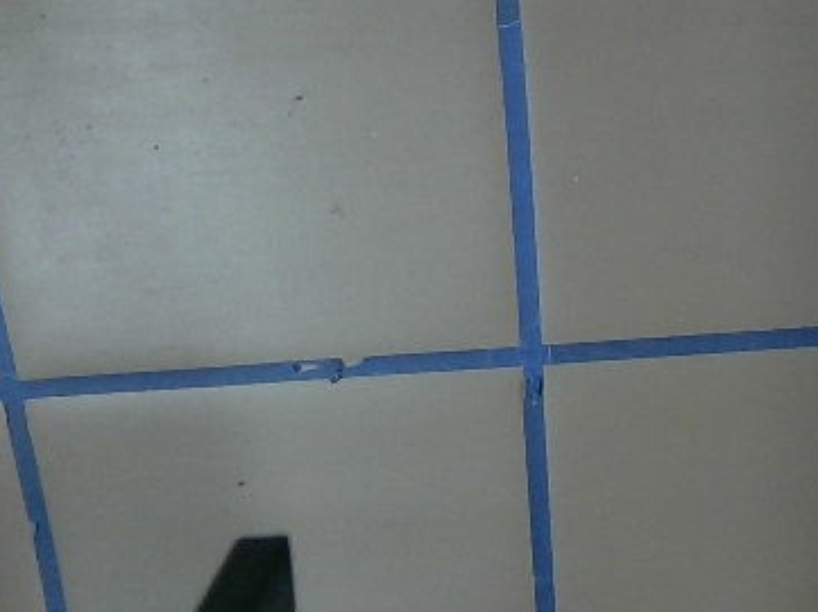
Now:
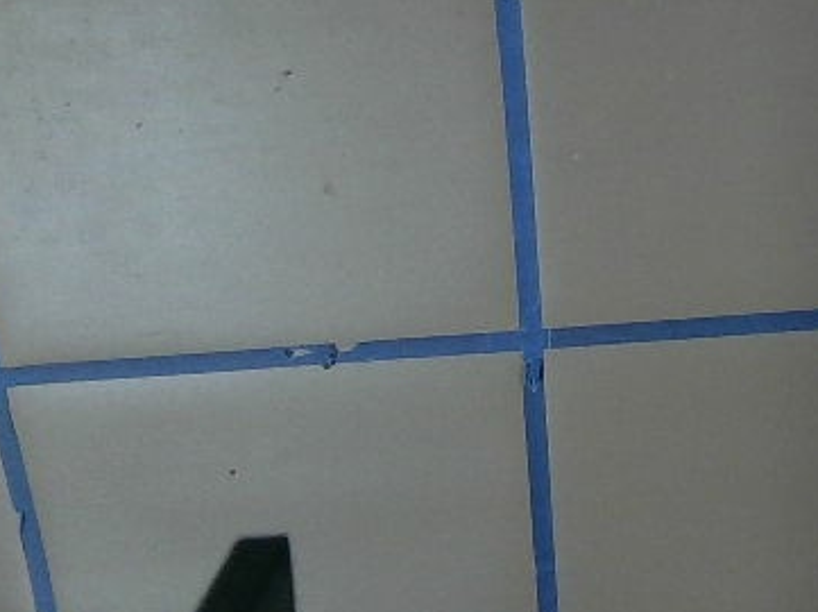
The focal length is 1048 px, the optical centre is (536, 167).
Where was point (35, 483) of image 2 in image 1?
[49, 494]
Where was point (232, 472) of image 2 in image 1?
[240, 484]
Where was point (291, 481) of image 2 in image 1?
[297, 493]
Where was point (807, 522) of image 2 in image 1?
[799, 536]
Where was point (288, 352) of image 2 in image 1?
[296, 366]
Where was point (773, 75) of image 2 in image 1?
[764, 102]
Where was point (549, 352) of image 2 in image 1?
[548, 368]
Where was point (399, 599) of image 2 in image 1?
[402, 610]
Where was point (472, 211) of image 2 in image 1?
[475, 231]
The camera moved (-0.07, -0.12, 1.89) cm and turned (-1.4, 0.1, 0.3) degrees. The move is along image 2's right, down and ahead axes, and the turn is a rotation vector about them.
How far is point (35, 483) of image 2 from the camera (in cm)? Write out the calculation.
Match in image 1: (49, 494)
Lens distortion: small
Without the rotation = (49, 494) rotated by (1.4, -0.1, -0.3) degrees = (52, 469)
Parallax in x = 52 - 35 = 17 px
Pixels from centre = 52 - 536 = -484 px
Depth = (focal length * move right - pixels from centre * move ahead) / parallax = (1048 * (-0.07) - (-484) * 1.89) / 17 = (-73.36 - (-914.76)) / 17 = 841.4 / 17 = 49.5 cm
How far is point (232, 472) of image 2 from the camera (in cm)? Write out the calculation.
Match in image 1: (240, 484)
Lens distortion: small
Without the rotation = (240, 484) rotated by (1.4, -0.1, -0.3) degrees = (242, 458)
Parallax in y = 458 - 472 = -14 px
Pixels from centre = 458 - 167 = 291 px
Depth = (focal length * move down - pixels from centre * move ahead) / parallax = (1048 * (-0.12) - 291 * 1.89) / (-14) = (-125.76 - 549.99) / (-14) = -675.75 / (-14) = 48.3 cm
